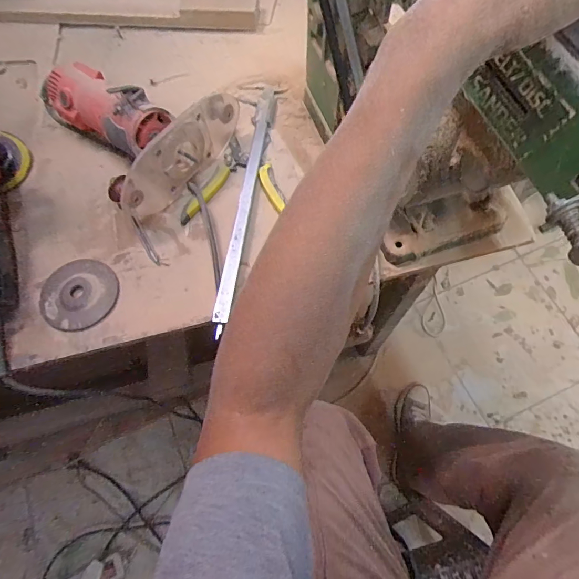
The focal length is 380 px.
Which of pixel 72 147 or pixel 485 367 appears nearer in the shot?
pixel 72 147

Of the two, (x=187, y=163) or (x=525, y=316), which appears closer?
(x=187, y=163)

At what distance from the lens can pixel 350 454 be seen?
52.2 cm

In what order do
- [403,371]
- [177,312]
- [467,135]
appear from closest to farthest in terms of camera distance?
[467,135] < [177,312] < [403,371]

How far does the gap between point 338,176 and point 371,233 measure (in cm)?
3.9

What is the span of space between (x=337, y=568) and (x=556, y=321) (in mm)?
1062

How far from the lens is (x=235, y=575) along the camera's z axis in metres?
0.170

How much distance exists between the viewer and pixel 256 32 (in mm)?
619

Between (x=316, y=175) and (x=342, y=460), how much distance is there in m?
0.423

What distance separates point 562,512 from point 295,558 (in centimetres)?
53.9

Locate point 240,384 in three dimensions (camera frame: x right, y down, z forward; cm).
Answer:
(-2.9, 5.5, 22.2)

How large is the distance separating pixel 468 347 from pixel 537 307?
0.260 metres

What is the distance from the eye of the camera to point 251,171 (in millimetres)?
501

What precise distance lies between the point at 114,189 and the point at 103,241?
0.076 m

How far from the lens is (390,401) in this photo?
107.5 centimetres

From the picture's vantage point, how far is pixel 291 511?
0.641ft

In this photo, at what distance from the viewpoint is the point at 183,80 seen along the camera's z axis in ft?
1.890

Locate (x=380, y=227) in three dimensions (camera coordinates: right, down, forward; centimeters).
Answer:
(5.3, -3.6, 22.1)

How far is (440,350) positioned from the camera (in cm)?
112.6

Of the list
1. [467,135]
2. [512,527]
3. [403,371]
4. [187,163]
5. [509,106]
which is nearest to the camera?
[509,106]

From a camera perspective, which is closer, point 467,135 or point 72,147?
point 467,135

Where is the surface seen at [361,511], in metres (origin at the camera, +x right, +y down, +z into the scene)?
(0.091, 0.282, 0.484)

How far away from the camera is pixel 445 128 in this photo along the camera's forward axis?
32.3 centimetres
